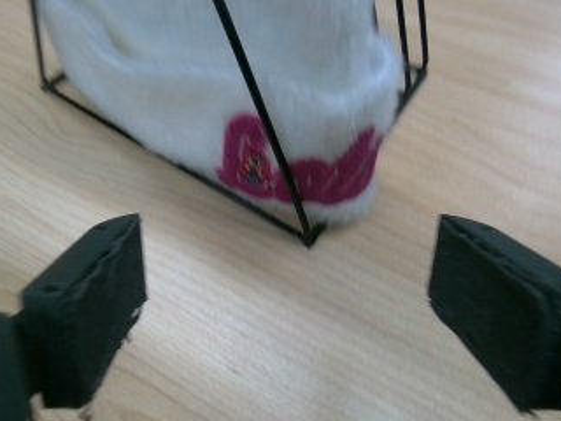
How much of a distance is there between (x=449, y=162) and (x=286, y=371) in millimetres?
147

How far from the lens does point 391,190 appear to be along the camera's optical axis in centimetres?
20.6

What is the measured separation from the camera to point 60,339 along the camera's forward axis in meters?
0.063

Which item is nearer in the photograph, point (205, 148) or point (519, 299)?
point (519, 299)

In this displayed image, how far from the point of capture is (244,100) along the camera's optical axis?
0.149 m

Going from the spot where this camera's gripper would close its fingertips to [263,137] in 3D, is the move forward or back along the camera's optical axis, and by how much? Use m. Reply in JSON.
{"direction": "forward", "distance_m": 0.040}

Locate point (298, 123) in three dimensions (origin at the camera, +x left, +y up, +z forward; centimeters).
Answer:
(-0.7, 3.3, 14.5)

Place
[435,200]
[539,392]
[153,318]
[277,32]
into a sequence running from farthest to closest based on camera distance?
[435,200] > [153,318] > [277,32] > [539,392]

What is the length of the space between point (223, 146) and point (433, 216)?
0.370ft

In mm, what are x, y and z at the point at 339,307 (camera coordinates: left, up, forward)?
(-26, -43, 169)

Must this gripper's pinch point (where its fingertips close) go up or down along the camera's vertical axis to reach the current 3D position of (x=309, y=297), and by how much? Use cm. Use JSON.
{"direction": "down", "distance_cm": 3.0}

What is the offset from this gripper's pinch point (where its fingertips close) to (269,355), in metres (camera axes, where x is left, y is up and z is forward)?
(0.006, -0.051, 0.043)

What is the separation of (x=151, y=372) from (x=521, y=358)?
0.129 m

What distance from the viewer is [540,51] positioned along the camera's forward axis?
289 millimetres

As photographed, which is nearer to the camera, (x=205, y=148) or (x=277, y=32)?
(x=277, y=32)

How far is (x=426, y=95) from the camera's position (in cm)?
25.1

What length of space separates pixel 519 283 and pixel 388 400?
0.106 m

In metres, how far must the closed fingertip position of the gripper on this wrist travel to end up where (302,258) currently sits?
0.069

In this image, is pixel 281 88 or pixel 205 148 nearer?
pixel 281 88

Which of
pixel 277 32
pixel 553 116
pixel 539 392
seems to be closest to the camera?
pixel 539 392

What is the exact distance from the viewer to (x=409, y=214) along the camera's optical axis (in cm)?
19.9

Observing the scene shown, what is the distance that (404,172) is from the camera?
214 mm

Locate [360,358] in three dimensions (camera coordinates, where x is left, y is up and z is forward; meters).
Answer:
(-0.033, -0.061, 0.159)

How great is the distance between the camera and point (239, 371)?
15.2cm

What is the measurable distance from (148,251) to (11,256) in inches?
2.48

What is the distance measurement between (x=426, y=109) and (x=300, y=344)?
0.550 feet

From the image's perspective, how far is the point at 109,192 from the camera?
0.190 meters
